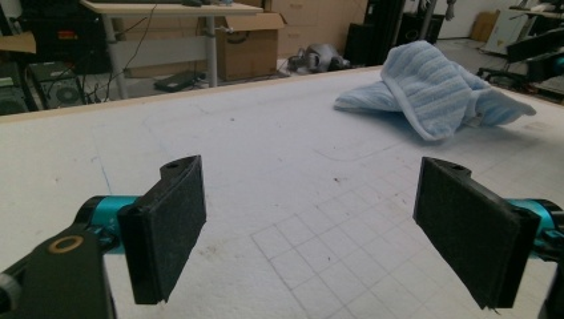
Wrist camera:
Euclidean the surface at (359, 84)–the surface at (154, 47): 163.0 centimetres
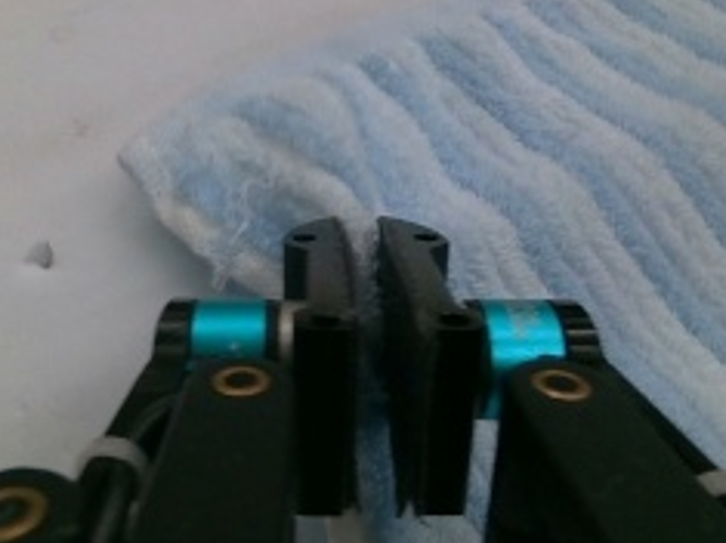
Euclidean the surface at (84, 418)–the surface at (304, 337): 5.7 centimetres
